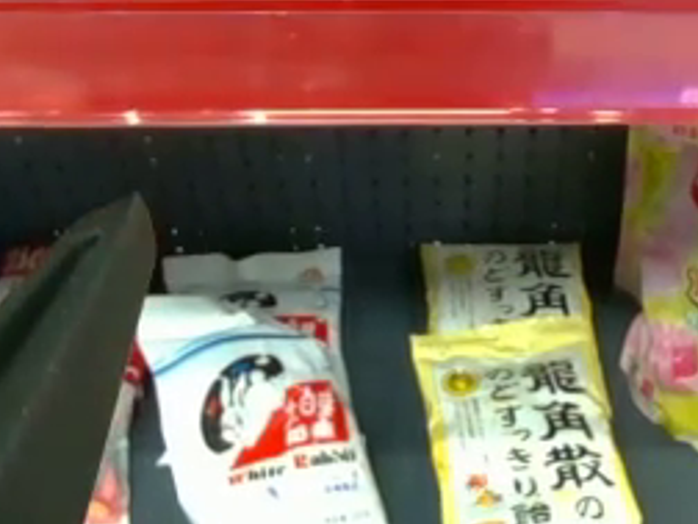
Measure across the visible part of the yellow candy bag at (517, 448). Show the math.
Actual size ≈ 11.6 cm
Endpoints: (432, 462), (610, 434)
Size in the image = √((610 - 432)² + (462 - 434)²) = 180 px
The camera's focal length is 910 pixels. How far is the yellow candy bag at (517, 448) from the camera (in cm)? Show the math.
Depth = focal length · actual size / size in the image = 910 · 11.6 / 180 = 58.6 cm
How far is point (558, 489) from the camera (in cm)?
56.3
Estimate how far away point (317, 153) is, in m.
0.658
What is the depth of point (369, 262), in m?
0.715
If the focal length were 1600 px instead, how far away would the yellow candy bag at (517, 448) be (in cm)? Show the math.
Depth = focal length · actual size / size in the image = 1600 · 11.6 / 180 = 103.1 cm
